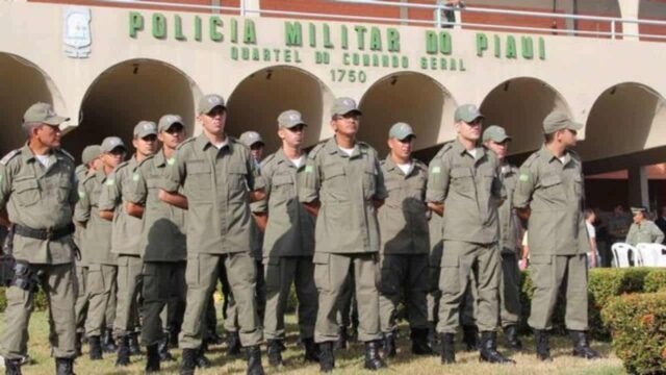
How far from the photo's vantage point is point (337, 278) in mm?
7090

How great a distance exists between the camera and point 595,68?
16.6 meters

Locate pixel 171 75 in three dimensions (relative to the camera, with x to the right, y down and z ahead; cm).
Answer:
(-249, -172, 1434)

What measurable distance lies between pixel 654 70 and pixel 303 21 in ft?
22.3

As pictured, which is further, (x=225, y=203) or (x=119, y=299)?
(x=119, y=299)

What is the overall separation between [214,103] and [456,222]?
218 cm

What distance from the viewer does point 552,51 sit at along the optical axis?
16.3m

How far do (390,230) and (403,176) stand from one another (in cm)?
51

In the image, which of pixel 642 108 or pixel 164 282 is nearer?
pixel 164 282

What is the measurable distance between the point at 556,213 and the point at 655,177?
64.0 ft

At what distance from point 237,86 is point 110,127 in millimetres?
3806

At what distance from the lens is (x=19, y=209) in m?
6.57

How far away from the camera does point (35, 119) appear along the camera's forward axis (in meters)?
6.63

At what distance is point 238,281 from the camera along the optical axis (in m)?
6.67

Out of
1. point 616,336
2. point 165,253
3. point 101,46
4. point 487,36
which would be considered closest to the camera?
point 616,336

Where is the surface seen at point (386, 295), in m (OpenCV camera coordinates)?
(0.45, 0.91, 7.87)

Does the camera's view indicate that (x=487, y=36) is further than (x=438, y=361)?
Yes

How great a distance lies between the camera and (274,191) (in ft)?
26.9

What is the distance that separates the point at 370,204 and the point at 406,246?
3.37ft

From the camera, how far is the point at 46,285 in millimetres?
6656

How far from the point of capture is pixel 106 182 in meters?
8.34

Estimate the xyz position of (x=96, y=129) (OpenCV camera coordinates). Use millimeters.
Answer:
(-4430, -1081, 17438)

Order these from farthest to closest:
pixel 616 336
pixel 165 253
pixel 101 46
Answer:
pixel 101 46 → pixel 165 253 → pixel 616 336
